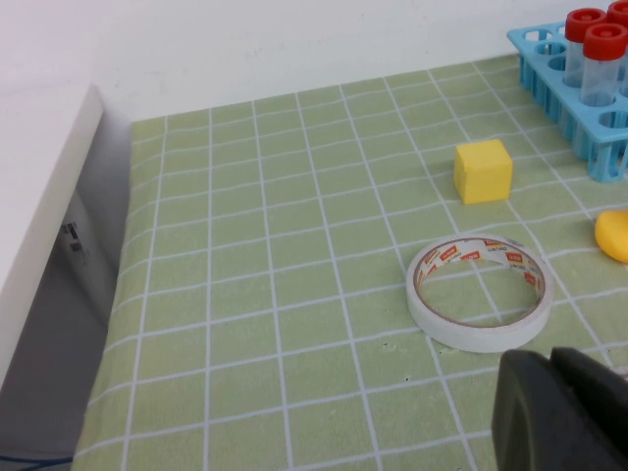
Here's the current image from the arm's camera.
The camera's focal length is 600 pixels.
After a 180-degree roll of the camera about its lens axis, is the tape roll pictured to the left or right of the test tube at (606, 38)?
Answer:
right
Say someone nudges the test tube straight toward the middle of the picture. Would it slide right or left?
Answer:
left
To line the yellow duck up vertically with the tape roll in the picture, must the yellow duck slide to the left?
Answer:
yes
Which way should a virtual pan shift the view, right or left, so that the yellow duck drifts toward the edge?
Answer:
left
